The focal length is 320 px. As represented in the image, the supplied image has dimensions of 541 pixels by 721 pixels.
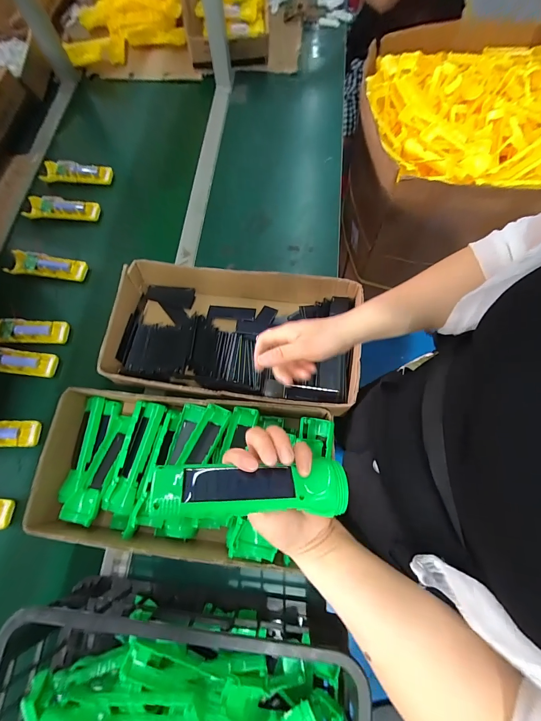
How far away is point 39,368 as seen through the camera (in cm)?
59.4

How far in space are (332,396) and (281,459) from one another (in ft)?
0.87

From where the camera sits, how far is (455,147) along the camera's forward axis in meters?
0.71

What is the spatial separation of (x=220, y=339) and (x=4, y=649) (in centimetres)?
47.0

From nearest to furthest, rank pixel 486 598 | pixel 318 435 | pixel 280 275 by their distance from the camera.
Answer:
pixel 486 598, pixel 318 435, pixel 280 275

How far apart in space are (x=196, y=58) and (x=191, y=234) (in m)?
0.60

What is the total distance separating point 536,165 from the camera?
0.68 meters

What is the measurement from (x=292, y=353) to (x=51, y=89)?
3.717ft

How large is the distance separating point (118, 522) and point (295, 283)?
47.5 centimetres

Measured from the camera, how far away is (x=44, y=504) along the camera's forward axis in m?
0.46

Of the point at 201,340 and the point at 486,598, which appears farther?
the point at 201,340

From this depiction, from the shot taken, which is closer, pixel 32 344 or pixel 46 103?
pixel 32 344

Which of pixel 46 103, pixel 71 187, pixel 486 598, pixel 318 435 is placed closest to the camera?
pixel 486 598

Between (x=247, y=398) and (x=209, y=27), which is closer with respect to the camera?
(x=247, y=398)

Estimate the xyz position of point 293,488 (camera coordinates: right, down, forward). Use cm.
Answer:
(2.0, 11.0, 27.5)

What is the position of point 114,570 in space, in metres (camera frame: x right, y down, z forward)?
(-0.233, 0.313, 0.478)

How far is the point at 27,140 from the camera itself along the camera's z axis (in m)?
0.90

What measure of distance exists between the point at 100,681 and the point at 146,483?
224mm

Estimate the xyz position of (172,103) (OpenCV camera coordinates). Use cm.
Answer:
(-30.1, -79.2, 98.8)

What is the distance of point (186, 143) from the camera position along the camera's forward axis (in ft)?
3.69

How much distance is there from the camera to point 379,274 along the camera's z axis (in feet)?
3.15

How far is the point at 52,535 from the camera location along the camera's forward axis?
0.43 meters

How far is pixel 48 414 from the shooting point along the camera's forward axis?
572 millimetres
